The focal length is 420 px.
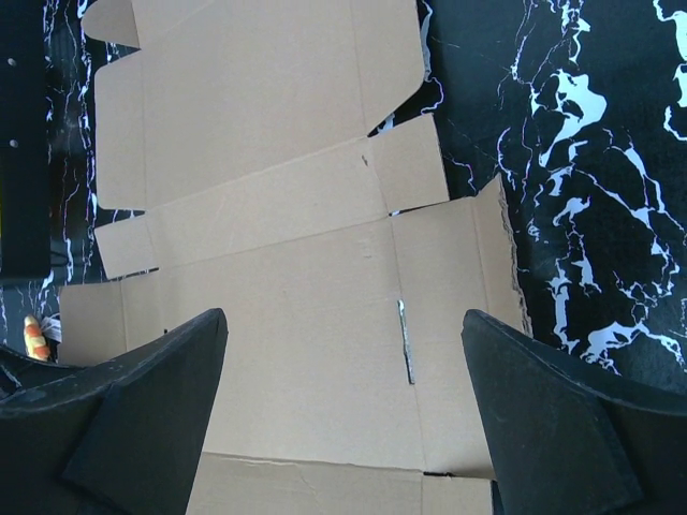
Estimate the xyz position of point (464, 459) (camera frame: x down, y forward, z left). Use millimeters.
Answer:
(130, 276, -77)

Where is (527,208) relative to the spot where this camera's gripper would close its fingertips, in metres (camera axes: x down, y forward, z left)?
(-0.053, 0.111, -0.114)

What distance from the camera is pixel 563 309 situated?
0.250 m

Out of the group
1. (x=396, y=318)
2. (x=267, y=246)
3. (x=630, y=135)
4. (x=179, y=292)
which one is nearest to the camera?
(x=630, y=135)

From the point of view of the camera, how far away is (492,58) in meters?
0.272

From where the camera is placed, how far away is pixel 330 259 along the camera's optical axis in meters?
0.327

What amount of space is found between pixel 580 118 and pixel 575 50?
0.135 feet

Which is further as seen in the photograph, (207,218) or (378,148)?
(207,218)

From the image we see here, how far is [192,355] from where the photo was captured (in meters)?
0.115

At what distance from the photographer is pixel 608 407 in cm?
6.6

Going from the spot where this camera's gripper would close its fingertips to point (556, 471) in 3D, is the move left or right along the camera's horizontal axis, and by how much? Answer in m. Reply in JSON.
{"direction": "right", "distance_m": 0.043}

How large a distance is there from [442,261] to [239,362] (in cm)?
20.3

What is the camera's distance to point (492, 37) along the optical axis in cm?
27.2

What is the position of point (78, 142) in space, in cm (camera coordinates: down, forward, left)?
(-14.5, 50.3, 32.5)

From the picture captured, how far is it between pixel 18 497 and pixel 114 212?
471mm

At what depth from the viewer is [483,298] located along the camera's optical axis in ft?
0.888

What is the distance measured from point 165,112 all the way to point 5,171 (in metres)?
0.198

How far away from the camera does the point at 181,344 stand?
0.109 meters

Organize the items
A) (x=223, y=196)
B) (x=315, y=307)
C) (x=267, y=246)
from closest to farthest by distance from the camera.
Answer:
(x=315, y=307) < (x=267, y=246) < (x=223, y=196)

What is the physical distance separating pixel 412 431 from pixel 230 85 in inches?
13.09

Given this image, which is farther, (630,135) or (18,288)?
(18,288)

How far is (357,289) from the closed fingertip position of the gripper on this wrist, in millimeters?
166

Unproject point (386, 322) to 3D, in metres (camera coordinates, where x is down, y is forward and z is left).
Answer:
(0.043, 0.303, -0.028)

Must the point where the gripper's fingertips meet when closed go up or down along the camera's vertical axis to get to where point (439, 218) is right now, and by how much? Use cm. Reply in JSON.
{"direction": "up", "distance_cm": 4.9}

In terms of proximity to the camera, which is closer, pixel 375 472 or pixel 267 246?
pixel 375 472

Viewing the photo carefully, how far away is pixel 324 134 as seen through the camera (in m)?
0.332

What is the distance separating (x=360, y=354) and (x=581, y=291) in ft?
0.505
